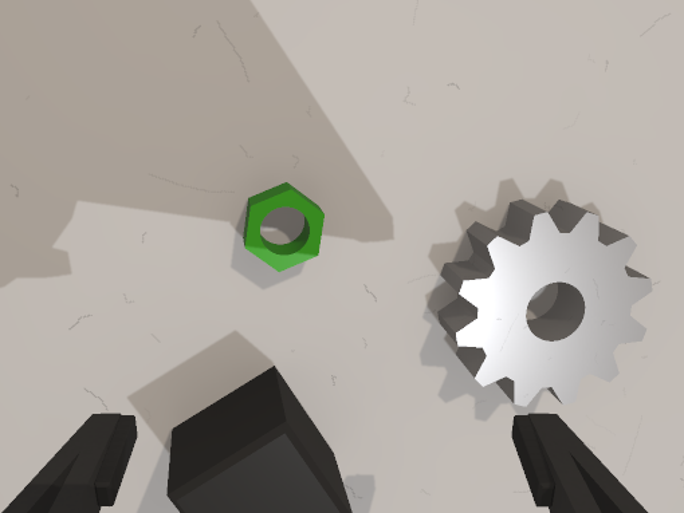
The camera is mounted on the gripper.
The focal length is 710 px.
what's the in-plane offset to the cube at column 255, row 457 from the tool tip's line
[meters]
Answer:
Left 0.013 m, down 0.021 m.
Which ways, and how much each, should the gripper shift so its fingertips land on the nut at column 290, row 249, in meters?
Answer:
Left 0.007 m, up 0.010 m, forward 0.044 m.
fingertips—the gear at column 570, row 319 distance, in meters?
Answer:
0.076 m.
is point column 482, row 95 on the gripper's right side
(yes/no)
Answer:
Yes.
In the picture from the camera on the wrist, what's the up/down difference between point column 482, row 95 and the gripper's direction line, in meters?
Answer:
Up 0.041 m.
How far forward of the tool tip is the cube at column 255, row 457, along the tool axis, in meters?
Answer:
0.015 m.
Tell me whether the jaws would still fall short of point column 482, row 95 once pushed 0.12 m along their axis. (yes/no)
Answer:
No.
